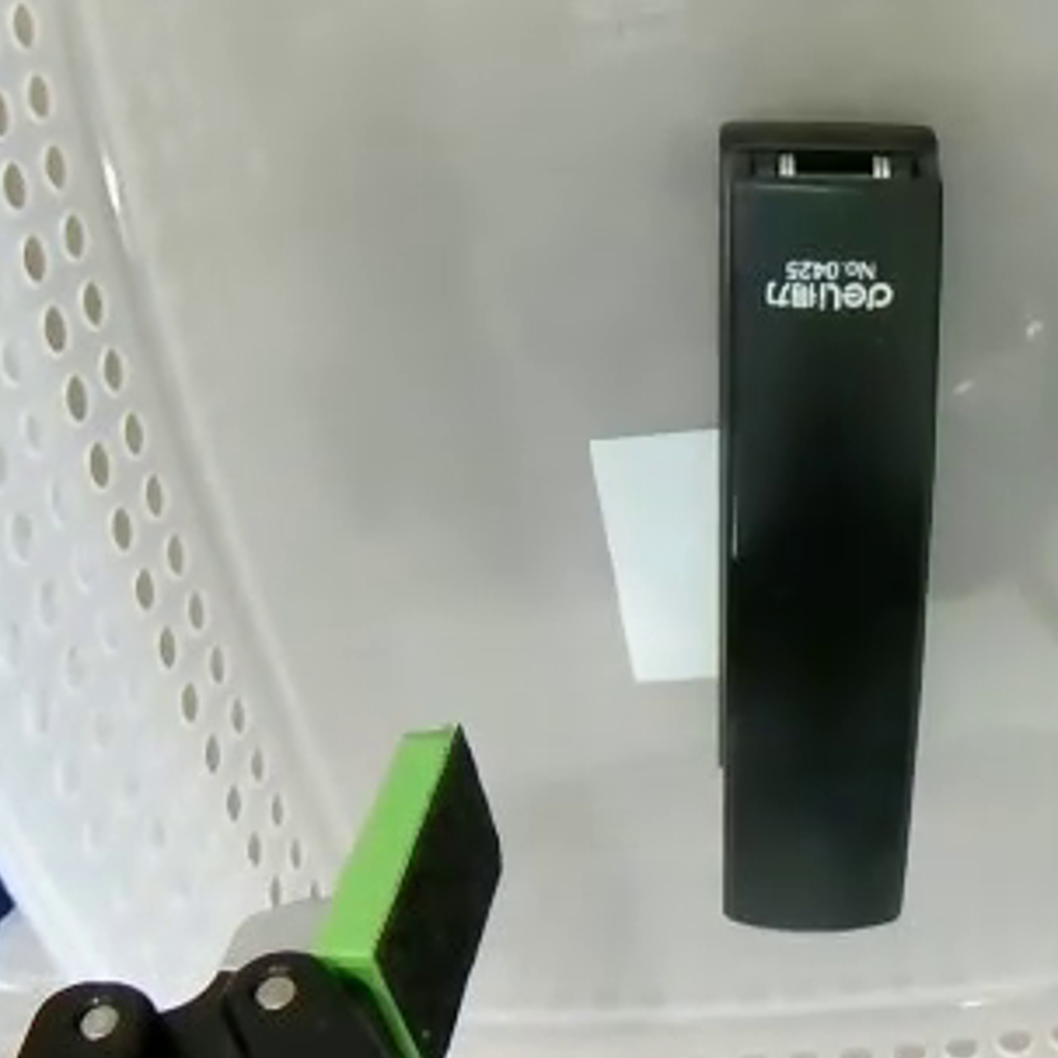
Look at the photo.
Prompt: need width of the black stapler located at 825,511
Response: Somewhere near 2.8 centimetres.

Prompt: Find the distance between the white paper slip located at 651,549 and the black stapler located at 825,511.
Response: Looks like 6.1 centimetres.

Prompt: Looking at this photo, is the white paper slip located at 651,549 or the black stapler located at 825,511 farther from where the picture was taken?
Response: The white paper slip is further away.

